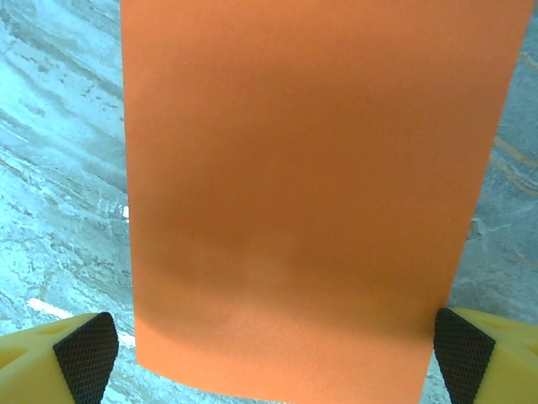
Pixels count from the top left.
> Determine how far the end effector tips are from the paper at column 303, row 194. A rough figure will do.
4 centimetres from the fingertips.
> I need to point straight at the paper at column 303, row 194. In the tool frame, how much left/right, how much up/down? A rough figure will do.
The gripper should go 1 centimetre to the right and 4 centimetres up.
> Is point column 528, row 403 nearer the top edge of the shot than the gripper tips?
No.
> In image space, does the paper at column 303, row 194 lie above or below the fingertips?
The paper at column 303, row 194 appears above the fingertips in the picture.
